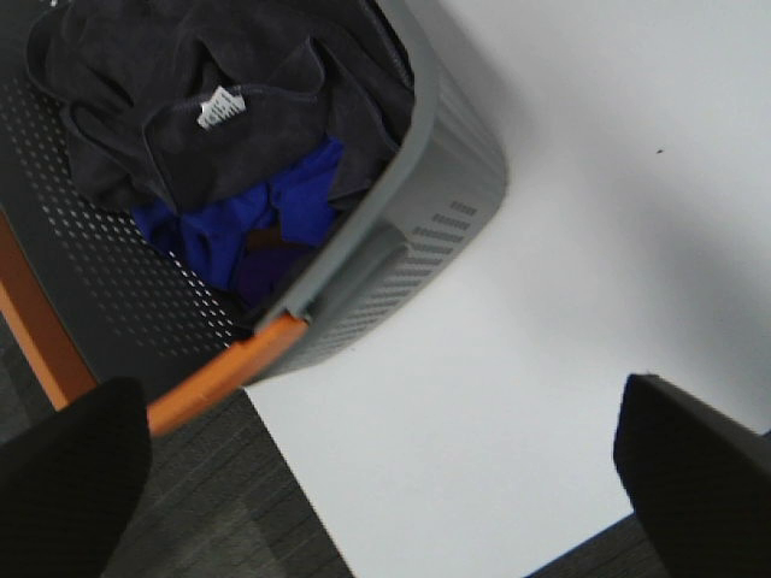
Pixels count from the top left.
the depth move for the blue cloth at 253,222 to reach the grey perforated basket at 422,205, relative to the camera, is closer
With respect to the grey perforated basket at 422,205, the blue cloth at 253,222 is positioned to the left in the frame.
